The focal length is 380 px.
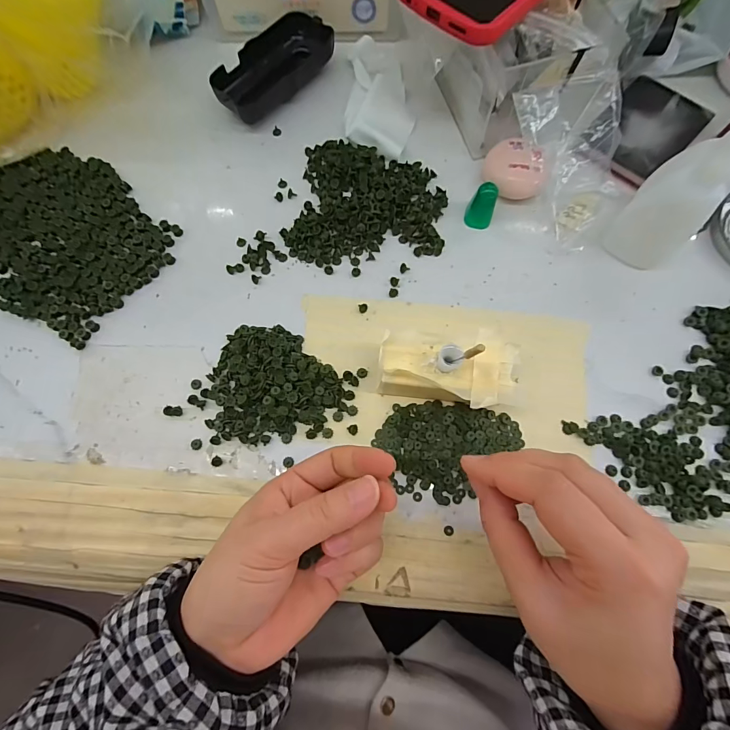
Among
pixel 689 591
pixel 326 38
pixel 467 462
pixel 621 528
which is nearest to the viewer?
pixel 621 528

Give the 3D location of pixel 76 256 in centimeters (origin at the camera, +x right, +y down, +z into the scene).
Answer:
(-22.1, -8.2, 28.7)

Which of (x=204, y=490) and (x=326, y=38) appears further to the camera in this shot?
(x=326, y=38)

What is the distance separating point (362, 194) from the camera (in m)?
0.30

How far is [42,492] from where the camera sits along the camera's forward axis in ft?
0.77

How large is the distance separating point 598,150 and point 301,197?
0.727ft

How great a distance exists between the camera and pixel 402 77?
1.136 feet

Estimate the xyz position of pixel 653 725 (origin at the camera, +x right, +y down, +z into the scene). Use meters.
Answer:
(0.126, 0.157, 0.162)

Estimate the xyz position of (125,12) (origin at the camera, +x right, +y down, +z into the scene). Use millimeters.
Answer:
(-175, -255, 284)

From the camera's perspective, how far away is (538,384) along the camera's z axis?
0.867ft

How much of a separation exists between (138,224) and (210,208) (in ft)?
0.19

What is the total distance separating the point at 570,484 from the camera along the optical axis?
16.3cm

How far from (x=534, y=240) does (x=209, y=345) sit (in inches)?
10.02

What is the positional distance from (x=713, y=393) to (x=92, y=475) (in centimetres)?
41.4

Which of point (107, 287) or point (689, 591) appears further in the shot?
point (107, 287)

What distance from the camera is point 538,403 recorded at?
0.856ft

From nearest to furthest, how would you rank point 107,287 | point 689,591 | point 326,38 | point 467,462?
point 467,462 < point 689,591 < point 107,287 < point 326,38

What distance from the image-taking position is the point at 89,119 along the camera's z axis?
32.6 cm

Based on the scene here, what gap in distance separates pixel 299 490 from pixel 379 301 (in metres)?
0.15

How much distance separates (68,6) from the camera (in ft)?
0.88

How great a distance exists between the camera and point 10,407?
0.26 metres

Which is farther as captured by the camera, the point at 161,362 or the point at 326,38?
the point at 326,38

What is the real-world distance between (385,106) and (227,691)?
0.41 m
